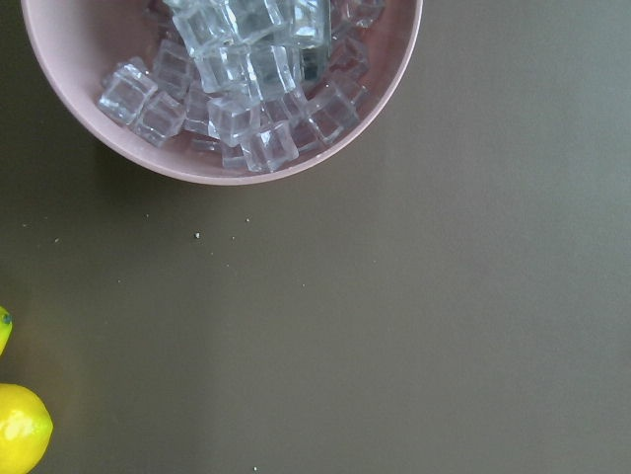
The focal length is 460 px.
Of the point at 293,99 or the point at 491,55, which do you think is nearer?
the point at 293,99

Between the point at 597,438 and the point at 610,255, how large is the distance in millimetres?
142

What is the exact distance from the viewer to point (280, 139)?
0.826 feet

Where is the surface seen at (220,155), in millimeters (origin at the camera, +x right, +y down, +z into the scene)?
(-61, -51, 290)

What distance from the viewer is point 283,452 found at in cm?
33.9

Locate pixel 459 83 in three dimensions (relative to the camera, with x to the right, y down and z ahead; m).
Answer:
(0.104, -0.111, 0.333)

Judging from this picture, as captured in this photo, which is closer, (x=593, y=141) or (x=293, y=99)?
(x=293, y=99)

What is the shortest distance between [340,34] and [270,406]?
10.24 inches

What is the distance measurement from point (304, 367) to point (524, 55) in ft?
0.92

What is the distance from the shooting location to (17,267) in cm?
32.2

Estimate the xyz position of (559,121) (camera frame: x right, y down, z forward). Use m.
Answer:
(0.180, -0.084, 0.338)

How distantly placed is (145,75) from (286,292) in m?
0.17

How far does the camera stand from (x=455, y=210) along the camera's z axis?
13.26 inches

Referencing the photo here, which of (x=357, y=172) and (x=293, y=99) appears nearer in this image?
(x=293, y=99)

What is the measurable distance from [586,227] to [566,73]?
4.54 inches

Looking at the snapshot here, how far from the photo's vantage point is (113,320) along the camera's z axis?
0.33m

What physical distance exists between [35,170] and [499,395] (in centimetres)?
37.6

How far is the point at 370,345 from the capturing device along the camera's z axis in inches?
13.33

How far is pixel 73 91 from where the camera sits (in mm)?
233

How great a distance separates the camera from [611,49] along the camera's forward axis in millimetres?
338

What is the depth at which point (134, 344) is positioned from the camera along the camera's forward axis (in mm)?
330
